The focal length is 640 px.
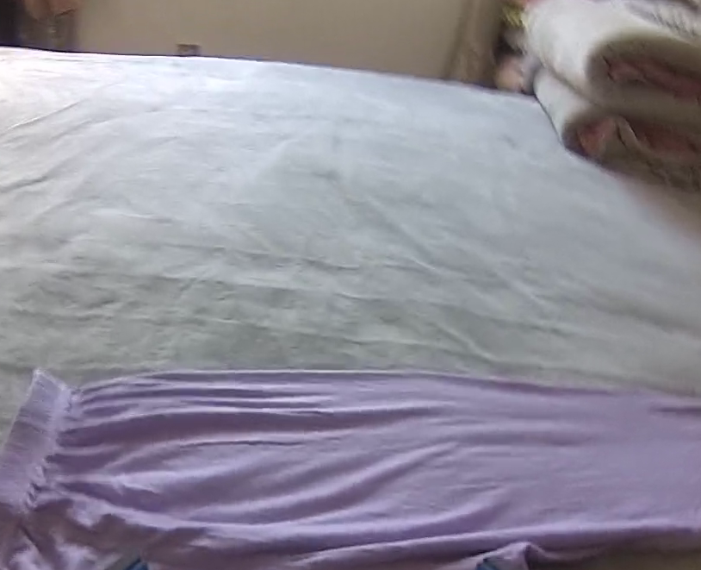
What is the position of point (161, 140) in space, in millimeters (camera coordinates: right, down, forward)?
(-241, -195, 807)

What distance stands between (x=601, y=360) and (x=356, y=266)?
8.29 inches

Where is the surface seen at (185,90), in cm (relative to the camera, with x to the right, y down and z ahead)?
(-28.8, -36.0, 110.8)

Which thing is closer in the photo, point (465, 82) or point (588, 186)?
point (588, 186)

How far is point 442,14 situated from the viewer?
7.775ft

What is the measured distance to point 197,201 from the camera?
0.625 m

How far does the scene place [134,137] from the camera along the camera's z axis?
0.818 metres

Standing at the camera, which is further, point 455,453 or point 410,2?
point 410,2

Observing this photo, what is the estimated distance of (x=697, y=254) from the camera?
2.406 ft

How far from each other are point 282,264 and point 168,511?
0.276 m

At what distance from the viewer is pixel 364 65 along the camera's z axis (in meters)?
2.449

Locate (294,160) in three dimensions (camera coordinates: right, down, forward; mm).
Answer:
(-66, -152, 775)

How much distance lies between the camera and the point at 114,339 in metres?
0.401

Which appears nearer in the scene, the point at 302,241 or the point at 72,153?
the point at 302,241

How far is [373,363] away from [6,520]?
9.66 inches

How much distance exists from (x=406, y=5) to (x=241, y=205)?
2.030m

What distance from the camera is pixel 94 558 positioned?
0.242m

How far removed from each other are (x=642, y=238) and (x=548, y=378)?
0.403 meters

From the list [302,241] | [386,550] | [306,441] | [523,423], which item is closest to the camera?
[386,550]

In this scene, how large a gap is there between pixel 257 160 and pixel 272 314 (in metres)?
0.358

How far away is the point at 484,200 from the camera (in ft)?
2.473

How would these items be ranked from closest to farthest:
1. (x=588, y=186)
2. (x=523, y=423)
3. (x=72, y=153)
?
(x=523, y=423) → (x=72, y=153) → (x=588, y=186)

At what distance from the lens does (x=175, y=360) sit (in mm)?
388
